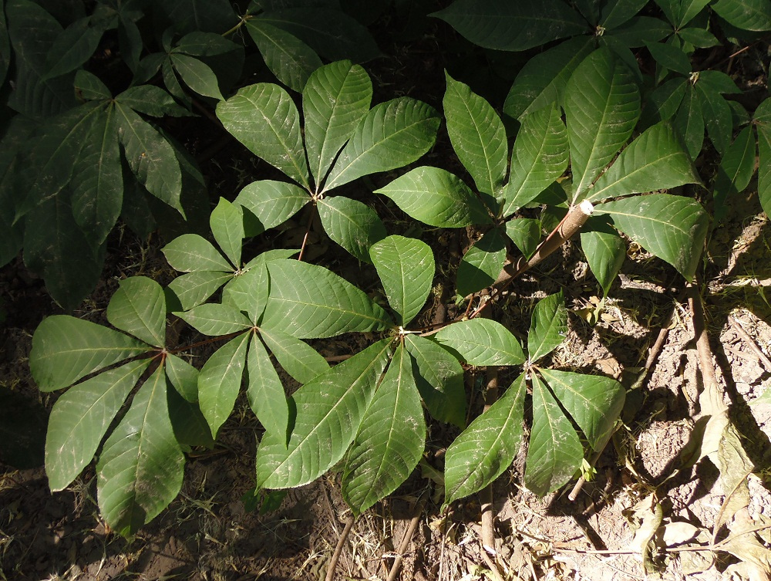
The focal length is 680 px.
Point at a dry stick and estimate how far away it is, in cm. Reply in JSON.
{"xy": [634, 386], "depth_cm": 61.0}
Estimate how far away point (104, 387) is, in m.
0.475
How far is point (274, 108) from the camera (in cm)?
49.6
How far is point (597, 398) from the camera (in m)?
0.464
